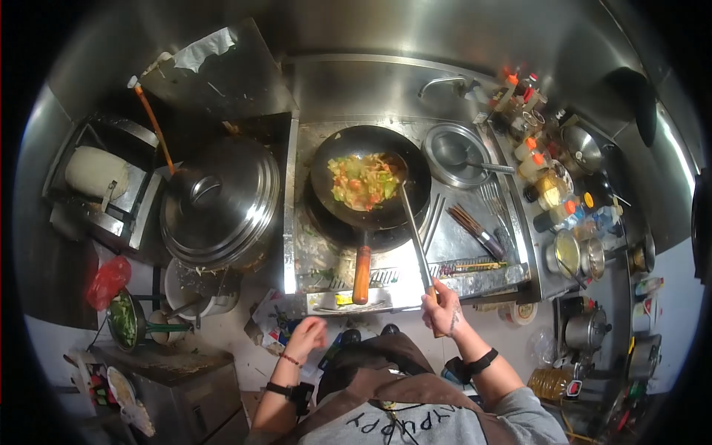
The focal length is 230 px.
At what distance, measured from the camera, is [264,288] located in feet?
4.340

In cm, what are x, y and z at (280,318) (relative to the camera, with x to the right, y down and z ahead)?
(-50.3, 57.5, 127.7)

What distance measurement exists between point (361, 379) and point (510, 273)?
0.666m

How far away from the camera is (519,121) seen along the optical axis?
0.741 meters

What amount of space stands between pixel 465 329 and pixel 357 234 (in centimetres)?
34.8

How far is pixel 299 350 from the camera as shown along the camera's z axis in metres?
0.417

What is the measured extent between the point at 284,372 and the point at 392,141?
717mm

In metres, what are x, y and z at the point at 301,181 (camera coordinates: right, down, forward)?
(-0.208, -0.155, 0.771)

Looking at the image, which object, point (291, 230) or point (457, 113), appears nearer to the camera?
point (291, 230)

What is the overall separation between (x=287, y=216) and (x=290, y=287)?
222mm

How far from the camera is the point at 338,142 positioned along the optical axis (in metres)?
0.712

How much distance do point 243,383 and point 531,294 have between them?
1.746m

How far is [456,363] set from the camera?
38.0 cm

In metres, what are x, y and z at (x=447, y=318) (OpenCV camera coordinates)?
(0.166, 0.179, 0.394)

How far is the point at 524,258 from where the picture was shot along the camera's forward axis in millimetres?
711

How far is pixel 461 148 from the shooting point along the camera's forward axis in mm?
888

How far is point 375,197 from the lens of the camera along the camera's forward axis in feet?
2.191

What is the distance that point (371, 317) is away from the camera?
1.336 meters

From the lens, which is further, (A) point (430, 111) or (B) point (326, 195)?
(A) point (430, 111)

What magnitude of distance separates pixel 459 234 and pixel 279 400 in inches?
29.12
